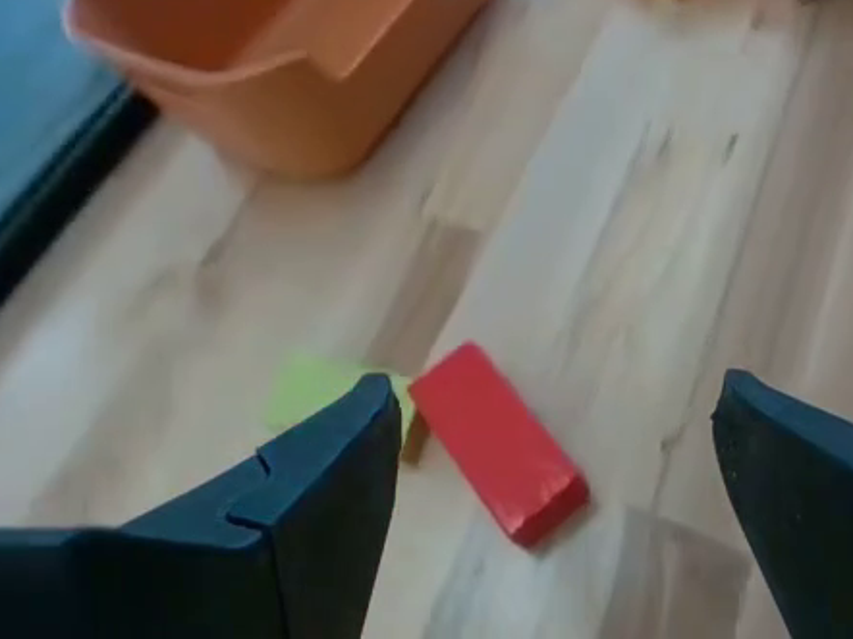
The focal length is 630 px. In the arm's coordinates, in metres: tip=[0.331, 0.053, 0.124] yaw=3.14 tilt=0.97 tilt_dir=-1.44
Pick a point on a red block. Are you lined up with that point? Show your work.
Red block: at (527, 483)
Going straight down, the gripper lands at: (598, 556)
Gap right in the picture ~ -0.018 m
Gap up in the picture ~ 0.016 m
Picture right, in the arm's axes = (cos(yaw), sin(yaw)) = (cos(3.14), sin(3.14)) = (-1.000, 0.002)
Picture up, in the arm's axes = (-sin(yaw), cos(yaw)) = (-0.002, -1.000)
Move = gap right * picture right + gap up * picture up = -0.018 * (-1.000, 0.002) + 0.016 * (-0.002, -1.000) = (0.018, -0.016) m
Target = tip + move = (0.331, 0.053) + (0.018, -0.016) = (0.349, 0.037) m
Length of the move = sqrt(0.018**2 + (-0.016)**2) = 0.024 m
Lined up (within 0.02 m)? 0.024 >= 0.02, so no
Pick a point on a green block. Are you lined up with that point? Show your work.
Green block: at (319, 379)
Going straight down, the gripper lands at: (598, 556)
Gap right in the picture ~ -0.103 m
Gap up in the picture ~ 0.069 m
Picture right, in the arm's axes = (cos(yaw), sin(yaw)) = (cos(3.14), sin(3.14)) = (-1.000, 0.002)
Picture up, in the arm's axes = (-sin(yaw), cos(yaw)) = (-0.002, -1.000)
Move = gap right * picture right + gap up * picture up = -0.103 * (-1.000, 0.002) + 0.069 * (-0.002, -1.000) = (0.103, -0.069) m
Target = tip + move = (0.331, 0.053) + (0.103, -0.069) = (0.434, -0.016) m
Length of the move = sqrt(0.103**2 + (-0.069)**2) = 0.124 m
Lined up (within 0.02 m)? 0.124 >= 0.02, so no
